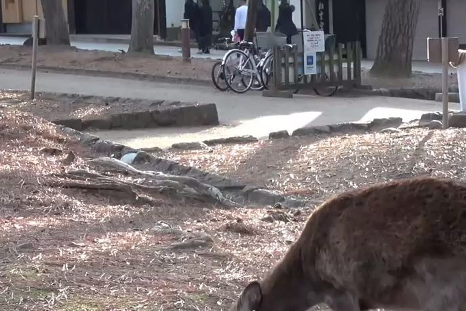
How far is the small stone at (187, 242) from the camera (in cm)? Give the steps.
Edge pixels: (168, 246), (213, 242)
Physical size: about 32.4 cm
Size in the image = sqrt((213 - 168)^2 + (246 - 242)^2) = 45 px
Focal length: about 1320 px
Depth = focal length * physical size / size in the image = 1320 * 32.4 / 45 = 950.4 cm
